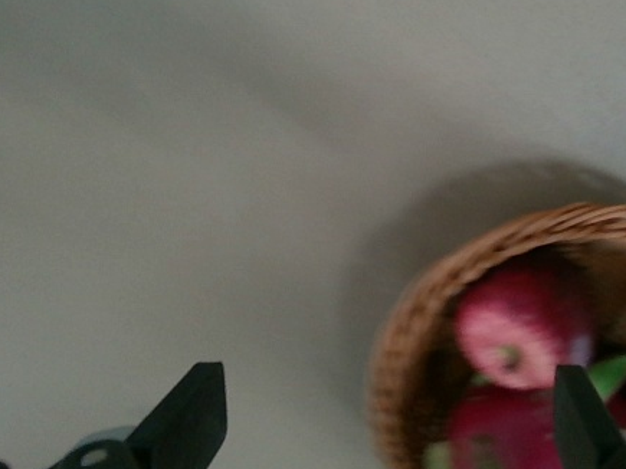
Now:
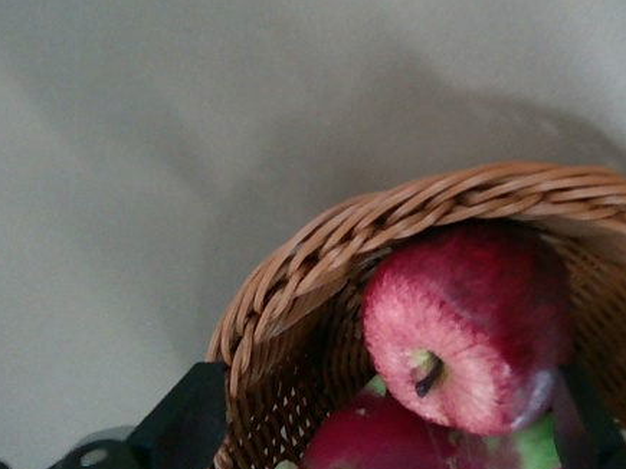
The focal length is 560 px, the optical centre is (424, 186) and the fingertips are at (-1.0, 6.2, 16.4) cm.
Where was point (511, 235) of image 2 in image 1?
[539, 258]
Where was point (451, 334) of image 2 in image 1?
[515, 332]
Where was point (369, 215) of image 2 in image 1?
[446, 273]
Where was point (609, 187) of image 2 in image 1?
[588, 214]
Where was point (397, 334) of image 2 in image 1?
[482, 341]
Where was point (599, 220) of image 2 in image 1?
[589, 235]
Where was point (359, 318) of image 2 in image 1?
[456, 337]
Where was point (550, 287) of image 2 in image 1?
[571, 283]
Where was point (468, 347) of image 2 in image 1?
[527, 336]
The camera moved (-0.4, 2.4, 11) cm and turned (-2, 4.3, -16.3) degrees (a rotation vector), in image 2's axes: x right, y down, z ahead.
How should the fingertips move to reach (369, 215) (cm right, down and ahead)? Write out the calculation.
In image 1: (446, 273)
Lens distortion: small
Corrected for the turn = (446, 273) rotated by (2, -4.3, 16.3) degrees = (382, 250)
Parallax in y = 250 − 215 = 35 px
Pixels from centre = 250 − 186 = 64 px
Depth = (focal length × move down − pixels from centre × move ahead) / parallax = (560 × 2.4 − 64 × 11) / 35 = (1344 − 704) / 35 = 640 / 35 = 18.3 cm
Right of the camera = (x − centre x) × depth / focal length = (369 − 424) × 18.3 / 560 = -1.8 cm
Down from the camera = (y − centre y) × depth / focal length = (215 − 186) × 18.3 / 560 = 0.9 cm
Offset = (right, down, depth) − fingertips = (-1.8, 0.9, 18.3) − (-1.0, 6.2, 16.4) = (-0.8, -5.3, 1.9) cm
Would closing now pinch that exact spot? no
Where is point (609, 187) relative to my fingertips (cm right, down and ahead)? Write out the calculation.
In image 1: (588, 214)
Lens distortion: small
Corrected for the turn = (588, 214) rotated by (2, -4.3, 16.3) degrees = (532, 232)
Parallax in x = 532 − 609 = -77 px
Pixels from centre = 532 − 424 = 108 px
Depth = (focal length × move right − pixels from centre × move ahead) / parallax = (560 × (-0.4) − 108 × 11) / (-77) = (-224 − 1188) / (-77) = -1412 / (-77) = 18.3 cm
Right of the camera = (x − centre x) × depth / focal length = (609 − 424) × 18.3 / 560 = 6.0 cm
Down from the camera = (y − centre y) × depth / focal length = (187 − 186) × 18.3 / 560 = 0.0 cm
Offset = (right, down, depth) − fingertips = (6.0, 0.0, 18.3) − (-1.0, 6.2, 16.4) = (7.0, -6.2, 1.9) cm
Would closing now pinch that exact spot? no
